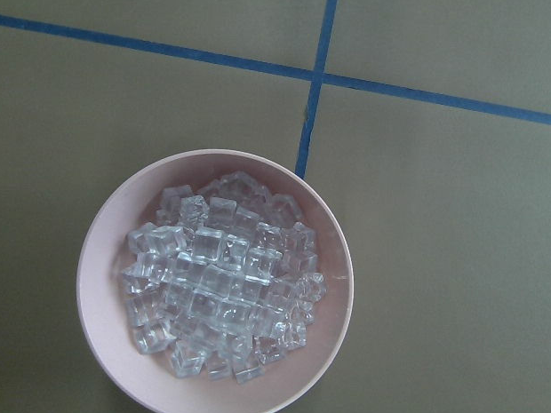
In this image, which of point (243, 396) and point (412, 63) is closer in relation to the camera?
point (243, 396)

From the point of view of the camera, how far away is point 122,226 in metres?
0.337

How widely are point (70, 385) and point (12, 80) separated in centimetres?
30.1

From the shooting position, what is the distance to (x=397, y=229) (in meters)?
0.396

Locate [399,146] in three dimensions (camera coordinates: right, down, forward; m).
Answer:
(0.120, -0.058, 0.396)

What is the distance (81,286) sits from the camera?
0.302 metres

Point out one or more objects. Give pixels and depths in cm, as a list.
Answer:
- pink bowl (92, 258): 31.2 cm
- ice (217, 284): 33.9 cm

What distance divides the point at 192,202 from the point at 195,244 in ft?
0.116

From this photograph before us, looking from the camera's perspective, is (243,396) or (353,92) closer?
(243,396)

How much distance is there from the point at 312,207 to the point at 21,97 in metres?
0.304

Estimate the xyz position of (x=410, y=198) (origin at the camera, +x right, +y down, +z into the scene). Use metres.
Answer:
(0.130, -0.008, 0.396)

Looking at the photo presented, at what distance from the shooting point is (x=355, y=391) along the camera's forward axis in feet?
1.302

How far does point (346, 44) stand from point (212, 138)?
15.8 cm

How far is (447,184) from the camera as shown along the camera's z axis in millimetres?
396

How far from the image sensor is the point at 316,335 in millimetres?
339

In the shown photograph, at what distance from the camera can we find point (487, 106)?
0.396 meters

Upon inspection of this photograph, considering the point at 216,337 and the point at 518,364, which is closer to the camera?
the point at 216,337

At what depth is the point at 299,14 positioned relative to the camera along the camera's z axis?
39.7 centimetres
